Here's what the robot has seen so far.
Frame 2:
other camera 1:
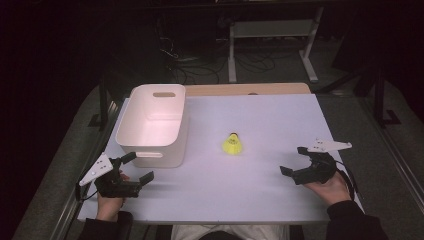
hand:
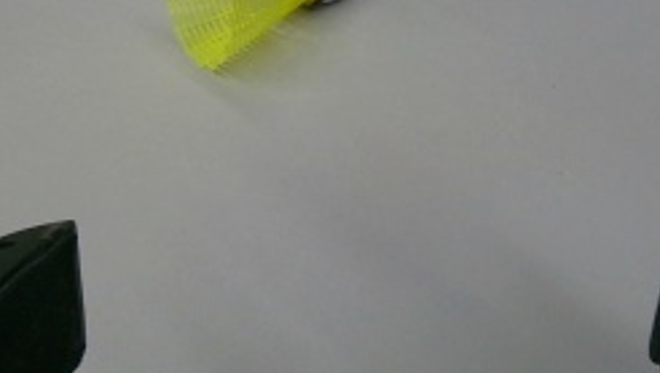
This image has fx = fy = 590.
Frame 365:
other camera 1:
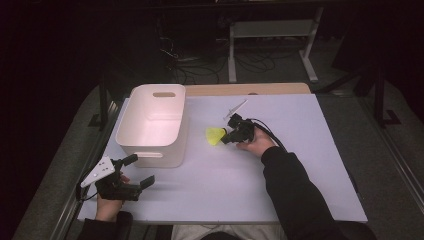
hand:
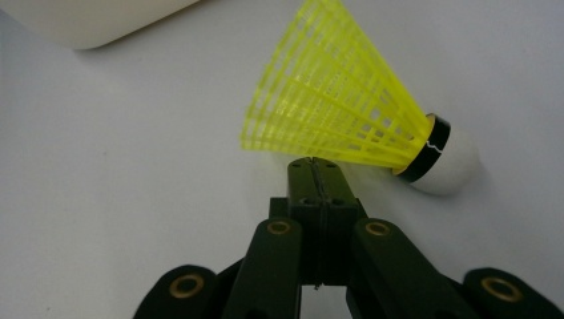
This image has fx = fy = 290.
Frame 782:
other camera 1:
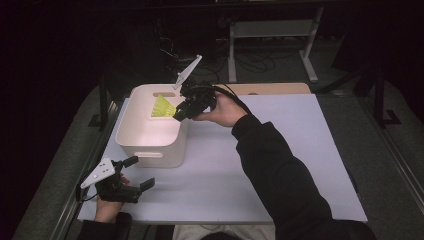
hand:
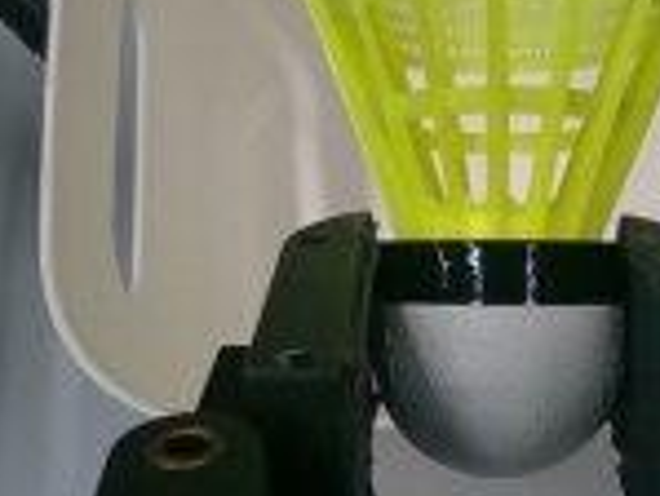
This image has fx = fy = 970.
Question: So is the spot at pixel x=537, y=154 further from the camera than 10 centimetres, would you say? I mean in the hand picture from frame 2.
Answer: yep

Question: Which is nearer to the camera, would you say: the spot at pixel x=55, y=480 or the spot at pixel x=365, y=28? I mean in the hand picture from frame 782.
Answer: spot at pixel x=365, y=28

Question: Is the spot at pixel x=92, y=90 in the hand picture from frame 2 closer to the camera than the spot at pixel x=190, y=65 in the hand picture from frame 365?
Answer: nope

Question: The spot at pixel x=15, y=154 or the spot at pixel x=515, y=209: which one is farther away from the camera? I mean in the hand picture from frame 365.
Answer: spot at pixel x=15, y=154

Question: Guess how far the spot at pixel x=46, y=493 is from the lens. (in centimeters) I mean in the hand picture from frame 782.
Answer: 30.1

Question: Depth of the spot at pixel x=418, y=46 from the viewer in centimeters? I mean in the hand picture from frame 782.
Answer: 9.2

